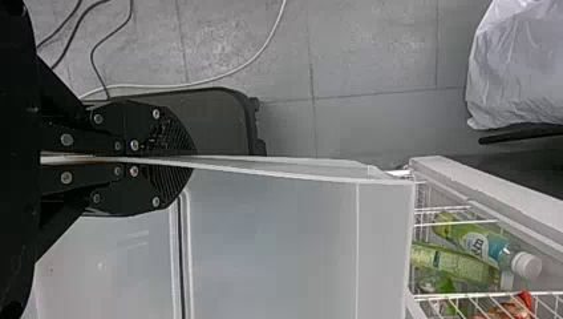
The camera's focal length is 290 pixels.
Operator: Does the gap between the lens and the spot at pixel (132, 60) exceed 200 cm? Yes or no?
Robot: No
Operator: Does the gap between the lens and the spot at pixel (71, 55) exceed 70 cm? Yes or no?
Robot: Yes
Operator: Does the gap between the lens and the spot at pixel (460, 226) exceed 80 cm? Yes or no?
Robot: No
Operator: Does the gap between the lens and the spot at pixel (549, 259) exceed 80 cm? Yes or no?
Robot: No
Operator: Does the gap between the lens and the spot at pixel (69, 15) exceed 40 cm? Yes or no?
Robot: Yes
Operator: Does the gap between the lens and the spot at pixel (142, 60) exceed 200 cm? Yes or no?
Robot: No
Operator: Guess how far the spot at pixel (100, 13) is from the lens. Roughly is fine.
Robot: 92 cm
